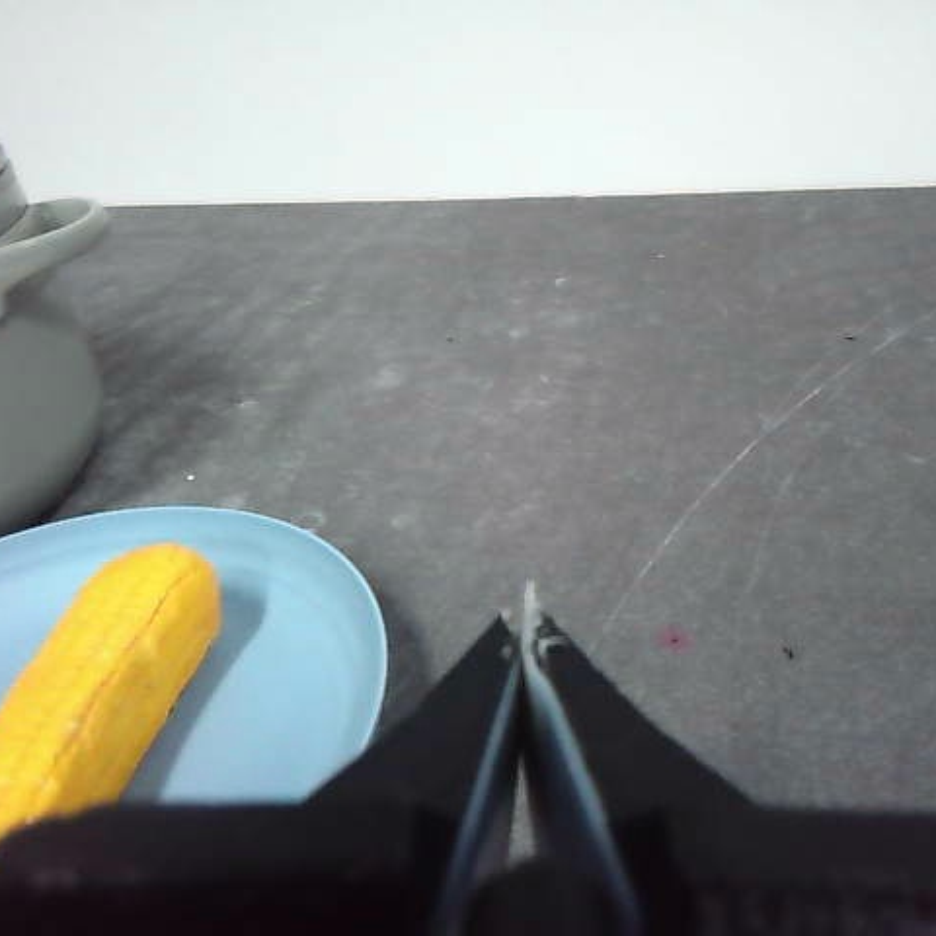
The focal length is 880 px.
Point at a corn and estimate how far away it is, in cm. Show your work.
Location: (82, 722)
Edge pixels: (0, 706), (124, 788)
Size in pixels = sqrt((124 - 0)**2 + (788 - 706)**2) = 149 px
Actual size ~ 4.0 cm
Distance = focal length * actual size / size in pixels = 880 * 4.0 / 149 = 23.6 cm
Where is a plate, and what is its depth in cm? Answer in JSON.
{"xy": [305, 646], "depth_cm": 30.1}
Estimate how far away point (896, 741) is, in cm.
26.0
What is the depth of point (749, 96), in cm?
68.7
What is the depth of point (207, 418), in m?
0.46
